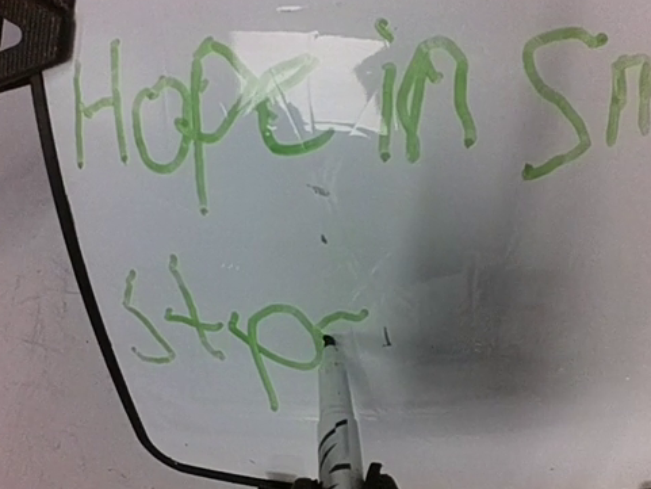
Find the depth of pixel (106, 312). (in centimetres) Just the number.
15.5
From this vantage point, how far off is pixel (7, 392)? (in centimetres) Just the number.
26.5
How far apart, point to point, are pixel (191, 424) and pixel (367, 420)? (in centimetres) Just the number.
7.0
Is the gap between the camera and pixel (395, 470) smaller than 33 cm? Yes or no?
yes
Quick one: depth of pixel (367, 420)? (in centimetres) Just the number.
14.9
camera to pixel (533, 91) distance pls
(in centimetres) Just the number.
10.0
